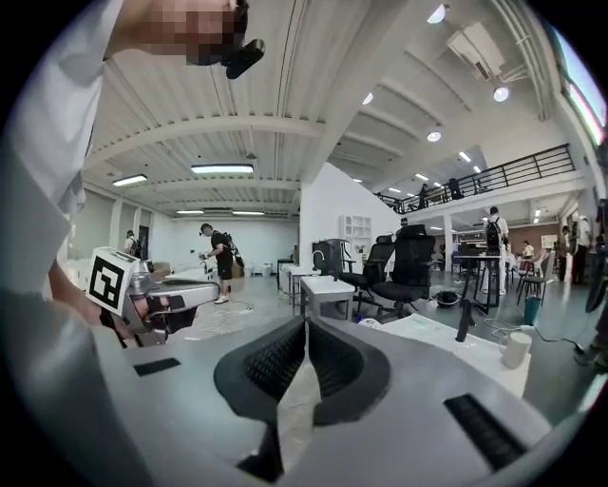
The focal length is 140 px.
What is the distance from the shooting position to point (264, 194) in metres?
4.41

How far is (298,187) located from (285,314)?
299.8 centimetres

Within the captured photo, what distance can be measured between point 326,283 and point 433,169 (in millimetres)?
8161

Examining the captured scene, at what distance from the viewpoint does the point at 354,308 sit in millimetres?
2041

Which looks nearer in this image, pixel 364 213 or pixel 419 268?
pixel 419 268

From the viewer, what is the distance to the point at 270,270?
19.344 ft

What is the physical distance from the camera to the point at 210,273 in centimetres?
323.8

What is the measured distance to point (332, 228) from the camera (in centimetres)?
404.9

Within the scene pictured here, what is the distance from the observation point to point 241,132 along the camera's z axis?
5.852 feet

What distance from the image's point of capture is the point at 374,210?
4445 millimetres

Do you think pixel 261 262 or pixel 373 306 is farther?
pixel 261 262

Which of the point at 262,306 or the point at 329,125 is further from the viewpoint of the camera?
the point at 262,306

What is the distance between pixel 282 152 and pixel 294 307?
2887mm

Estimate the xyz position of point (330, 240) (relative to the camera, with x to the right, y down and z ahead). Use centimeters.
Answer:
(43.3, -12.8, 276.6)

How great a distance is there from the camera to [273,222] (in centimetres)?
590.6

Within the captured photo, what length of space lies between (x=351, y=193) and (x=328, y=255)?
2.58 metres

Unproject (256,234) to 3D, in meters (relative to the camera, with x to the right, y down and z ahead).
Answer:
(-2.124, -0.512, 5.785)

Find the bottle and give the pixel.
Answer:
(368,322)
